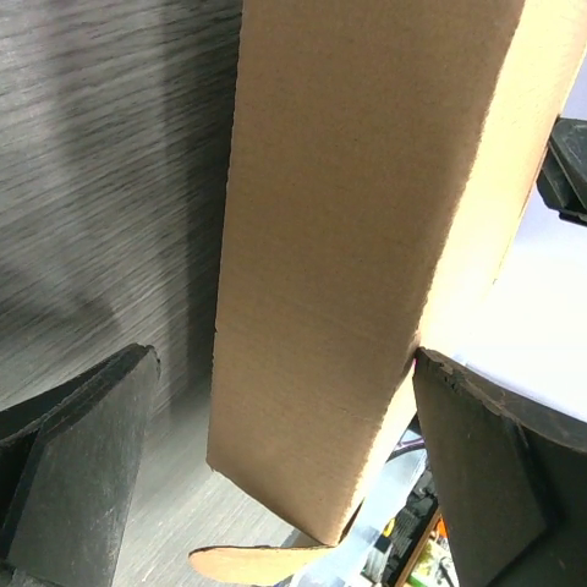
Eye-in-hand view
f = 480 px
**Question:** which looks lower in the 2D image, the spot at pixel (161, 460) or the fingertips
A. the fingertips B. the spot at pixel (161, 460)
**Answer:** B.

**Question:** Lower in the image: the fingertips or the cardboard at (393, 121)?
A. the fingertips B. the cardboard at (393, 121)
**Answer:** A.

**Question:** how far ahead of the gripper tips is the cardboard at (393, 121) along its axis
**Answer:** 17 mm

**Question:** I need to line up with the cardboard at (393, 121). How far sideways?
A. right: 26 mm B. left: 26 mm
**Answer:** A.

